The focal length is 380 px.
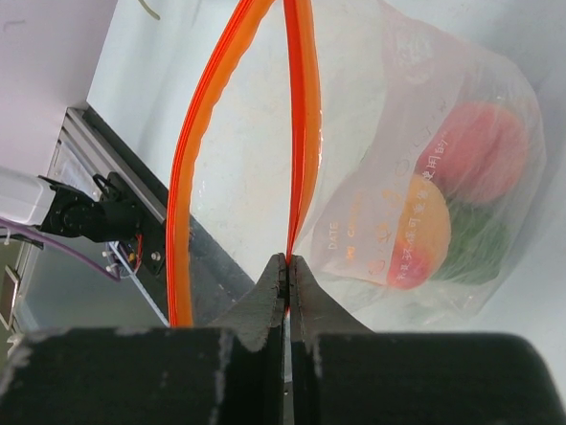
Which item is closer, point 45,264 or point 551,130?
point 551,130

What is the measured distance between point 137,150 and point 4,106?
27.4cm

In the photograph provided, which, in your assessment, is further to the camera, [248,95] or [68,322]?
[68,322]

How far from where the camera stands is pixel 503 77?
29.5 cm

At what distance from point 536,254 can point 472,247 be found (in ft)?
0.175

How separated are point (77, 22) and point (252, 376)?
792 millimetres

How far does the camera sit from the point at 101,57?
682 millimetres

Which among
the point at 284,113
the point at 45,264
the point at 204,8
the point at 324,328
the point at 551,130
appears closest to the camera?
the point at 324,328

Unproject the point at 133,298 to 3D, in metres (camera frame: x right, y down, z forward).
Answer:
(-0.249, 0.143, 0.625)

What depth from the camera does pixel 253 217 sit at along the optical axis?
475 mm

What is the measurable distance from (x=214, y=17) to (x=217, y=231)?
11.41 inches

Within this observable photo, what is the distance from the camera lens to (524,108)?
288mm

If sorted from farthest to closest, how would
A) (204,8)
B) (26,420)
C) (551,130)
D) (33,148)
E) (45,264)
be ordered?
(45,264)
(33,148)
(204,8)
(551,130)
(26,420)

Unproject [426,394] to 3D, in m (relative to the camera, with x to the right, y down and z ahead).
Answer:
(0.012, 0.015, 0.030)

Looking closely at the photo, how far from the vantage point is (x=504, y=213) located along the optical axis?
0.959 ft

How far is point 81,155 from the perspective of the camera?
2.358ft

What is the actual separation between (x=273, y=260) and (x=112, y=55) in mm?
670

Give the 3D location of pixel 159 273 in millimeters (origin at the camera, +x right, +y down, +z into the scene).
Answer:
(-189, 93, 576)

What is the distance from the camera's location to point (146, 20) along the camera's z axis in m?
0.603

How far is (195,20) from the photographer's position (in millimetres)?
534

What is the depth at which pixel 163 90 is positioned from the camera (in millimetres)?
579

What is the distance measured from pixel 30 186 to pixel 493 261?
0.522m

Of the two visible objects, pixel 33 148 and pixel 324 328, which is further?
pixel 33 148
